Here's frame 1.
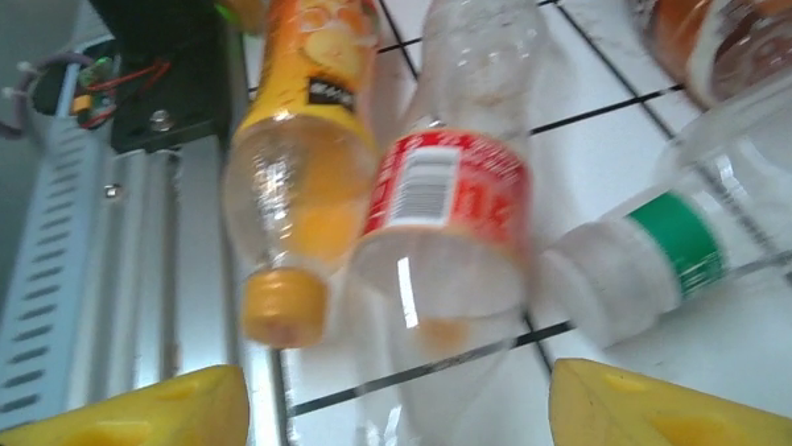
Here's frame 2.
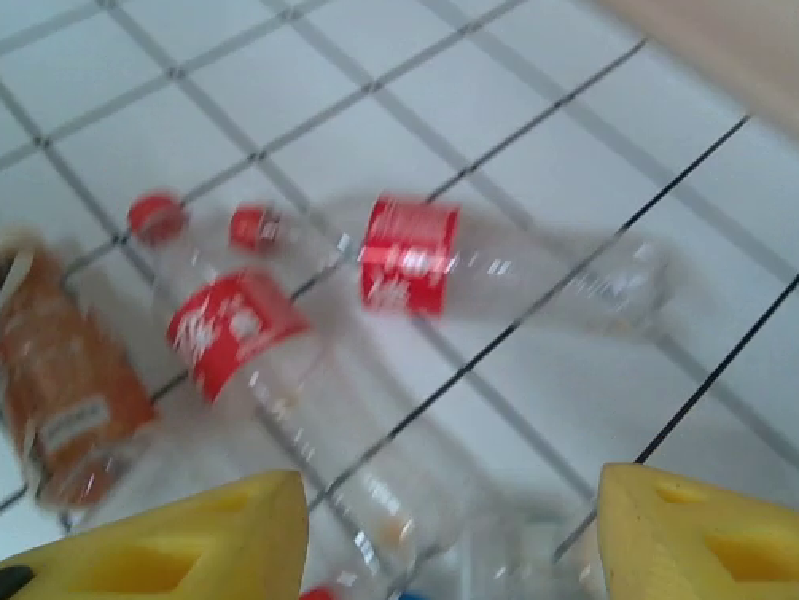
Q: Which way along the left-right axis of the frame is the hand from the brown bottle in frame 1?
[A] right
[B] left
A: [B]
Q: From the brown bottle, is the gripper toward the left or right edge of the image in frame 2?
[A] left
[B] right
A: [B]
